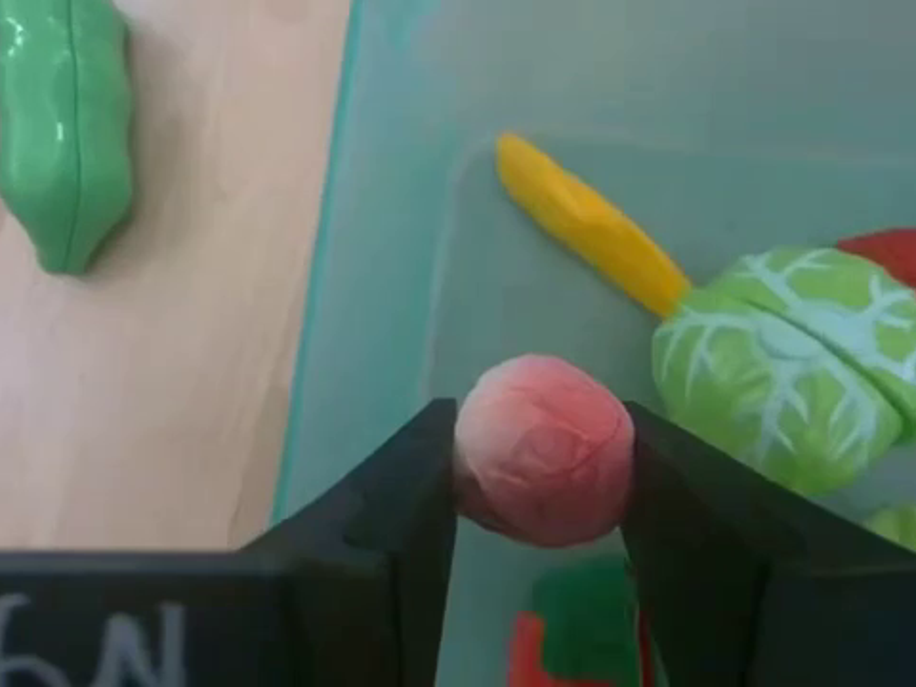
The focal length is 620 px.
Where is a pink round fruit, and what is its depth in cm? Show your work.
Location: (542, 451)
Edge pixels: (539, 546), (549, 355)
Size in the image = sqrt((549 - 539)**2 + (546 - 355)**2) = 191 px
Actual size ~ 2.9 cm
Depth = focal length * actual size / size in the image = 620 * 2.9 / 191 = 9.4 cm
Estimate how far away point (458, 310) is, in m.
0.164
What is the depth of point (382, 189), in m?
0.171
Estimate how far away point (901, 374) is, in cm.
11.2
